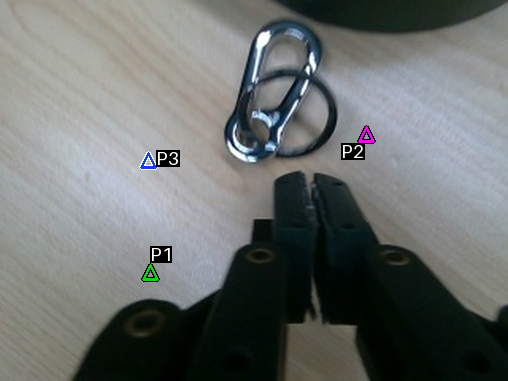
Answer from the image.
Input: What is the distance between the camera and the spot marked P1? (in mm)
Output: Around 118 millimetres.
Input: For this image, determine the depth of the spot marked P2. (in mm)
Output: Around 113 millimetres.
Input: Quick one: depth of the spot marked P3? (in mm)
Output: It's roughly 119 millimetres from the lens.
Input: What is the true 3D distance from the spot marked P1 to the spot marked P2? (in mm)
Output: Straight line: 86 millimetres.
